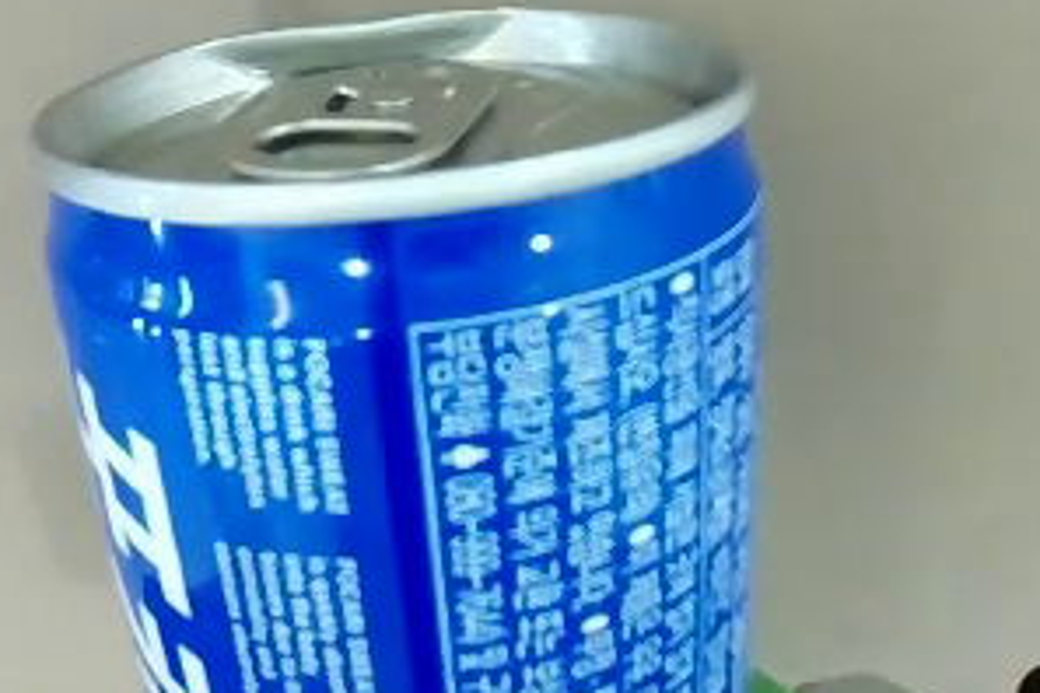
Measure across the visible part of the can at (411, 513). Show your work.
Physical size ≈ 4.6 cm
Opposite edges: (111, 538), (750, 486)
Apparent size = √((750 − 111)² + (538 − 486)²) = 641 px
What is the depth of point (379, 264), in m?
0.072
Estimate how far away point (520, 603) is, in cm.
8.0
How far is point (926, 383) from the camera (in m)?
0.151
